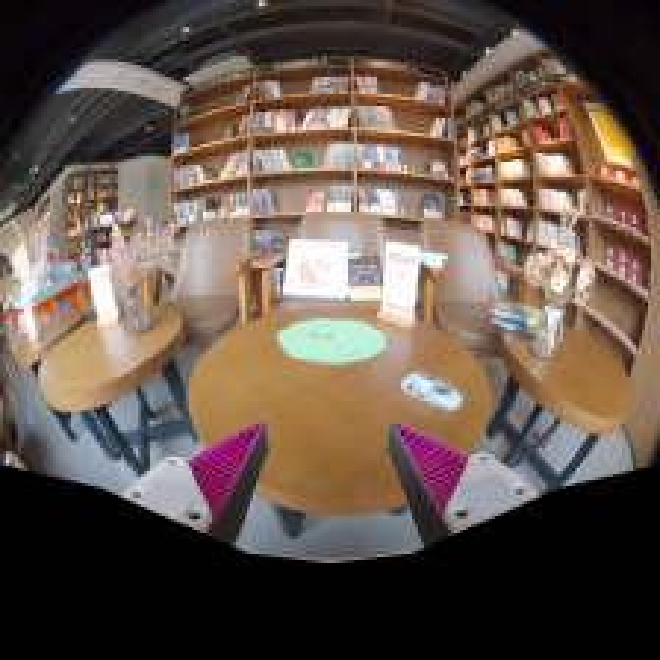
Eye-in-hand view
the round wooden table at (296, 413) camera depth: 38 cm
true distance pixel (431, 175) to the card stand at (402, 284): 180 cm
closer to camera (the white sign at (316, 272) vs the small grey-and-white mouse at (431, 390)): the small grey-and-white mouse
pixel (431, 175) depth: 181 cm
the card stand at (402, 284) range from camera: 66 cm
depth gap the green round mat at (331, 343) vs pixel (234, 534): 52 cm
